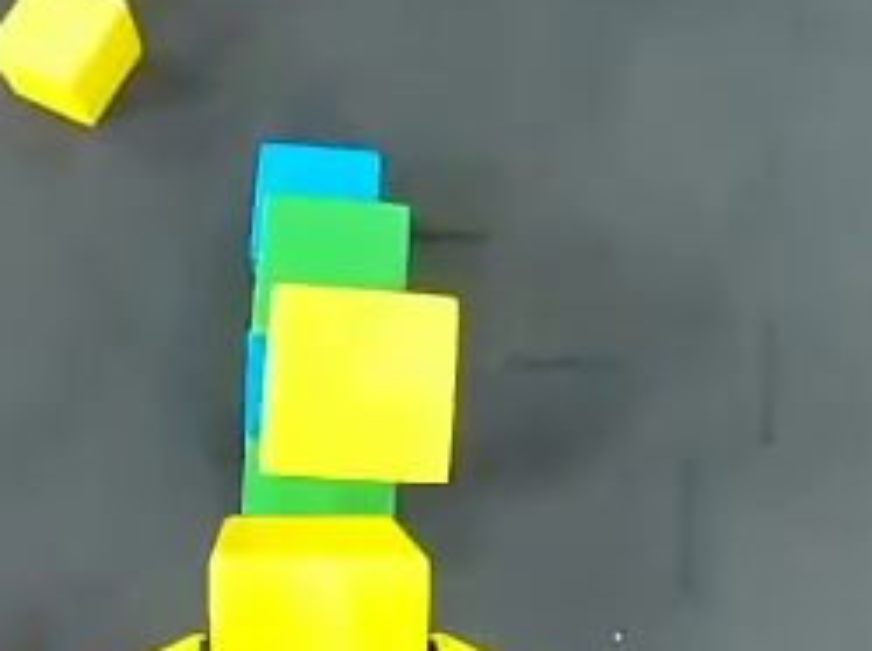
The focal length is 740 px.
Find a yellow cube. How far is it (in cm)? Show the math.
Pixel: (358, 400)
Opposite edges: (353, 477), (366, 292)
Apparent span = sqrt((366 - 353)^2 + (477 - 292)^2) = 185 px
Physical span ≈ 2.8 cm
Depth = focal length * physical span / apparent span = 740 * 2.8 / 185 = 11.2 cm
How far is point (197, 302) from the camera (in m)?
0.201
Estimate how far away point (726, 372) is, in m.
0.212
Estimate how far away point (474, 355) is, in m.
0.206
